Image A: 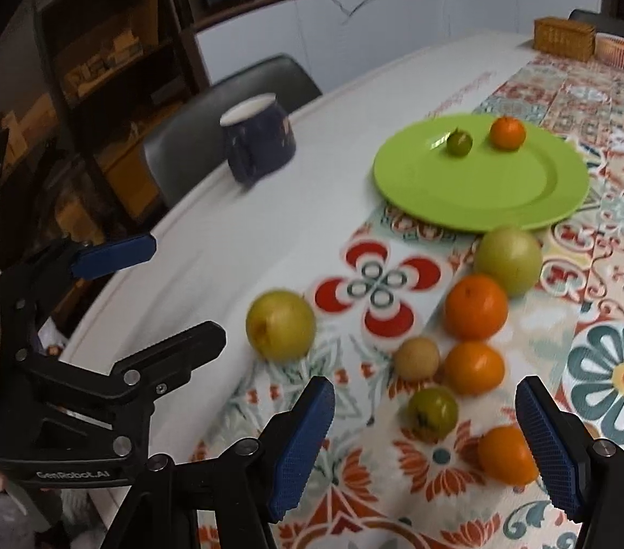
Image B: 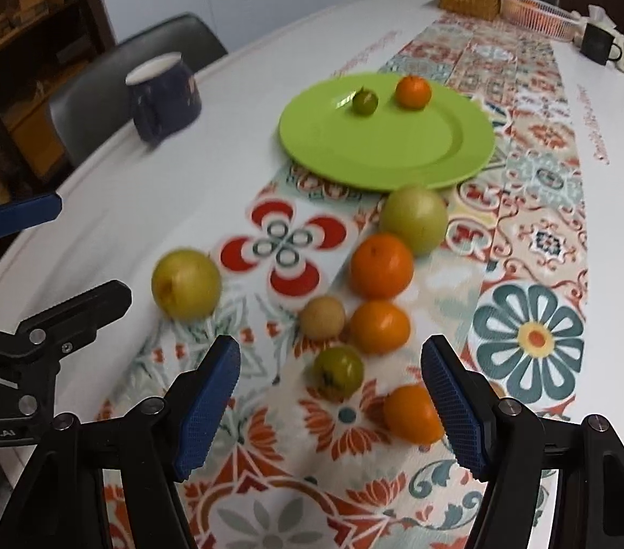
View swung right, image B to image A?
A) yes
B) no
B)
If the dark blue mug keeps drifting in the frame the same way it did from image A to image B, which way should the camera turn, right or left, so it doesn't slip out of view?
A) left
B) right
A)
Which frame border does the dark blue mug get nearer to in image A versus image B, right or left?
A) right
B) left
A)
